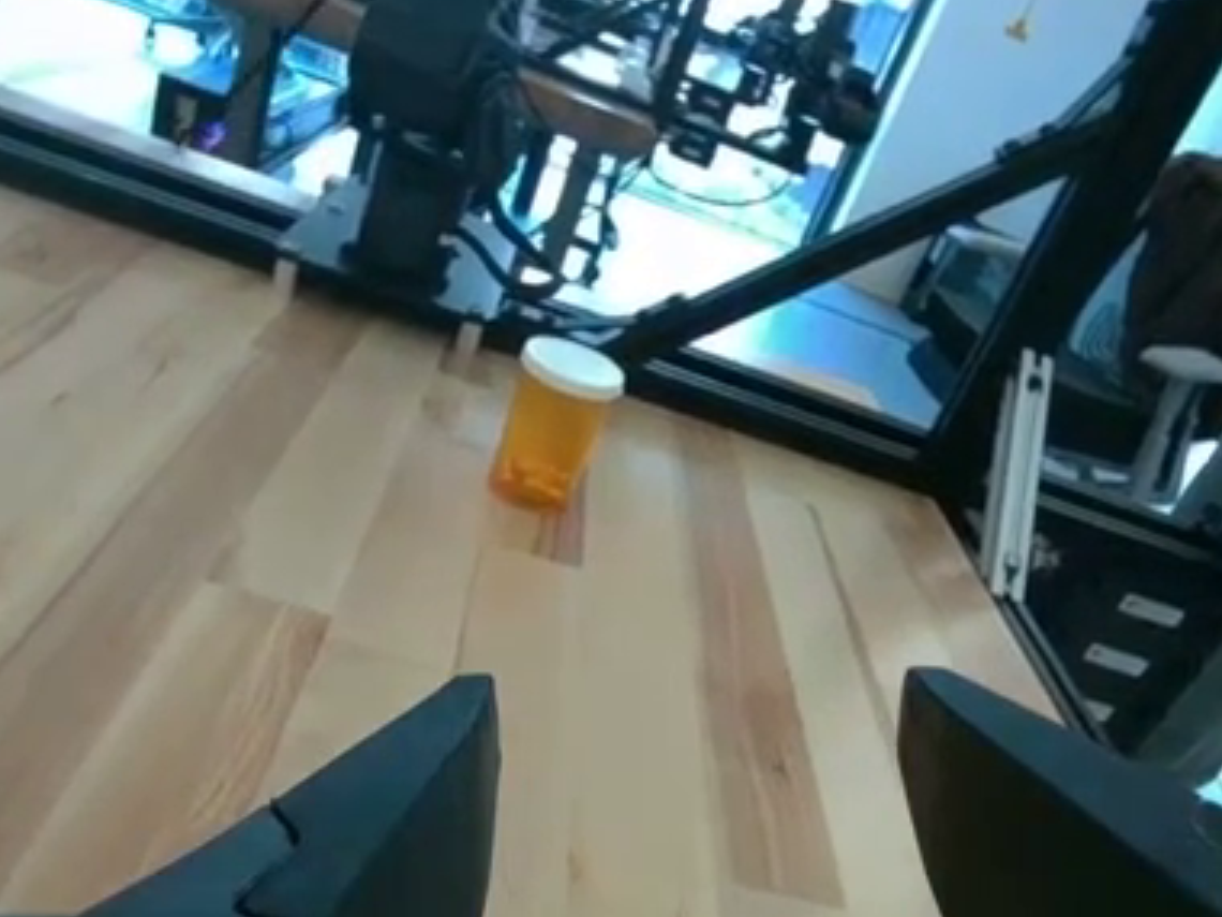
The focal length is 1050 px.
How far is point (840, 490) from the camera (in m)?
0.62
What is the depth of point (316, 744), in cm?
29.8
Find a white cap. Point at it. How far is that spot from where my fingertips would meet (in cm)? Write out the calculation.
Where the fingertips would meet: at (699, 719), depth ≈ 11.0 cm
White cap: at (561, 361), depth ≈ 44.5 cm
Forward = object depth - fingertip depth = 44.5 - 11.0 = 33.5 cm
Right of the fingertips ≈ -2.8 cm
Down from the fingertips ≈ -9.4 cm
Straight-line distance = √(forward² + right² + down²) = √(33.5² + (-2.8)² + (-9.4)²) = 34.9 cm
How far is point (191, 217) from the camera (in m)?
0.58
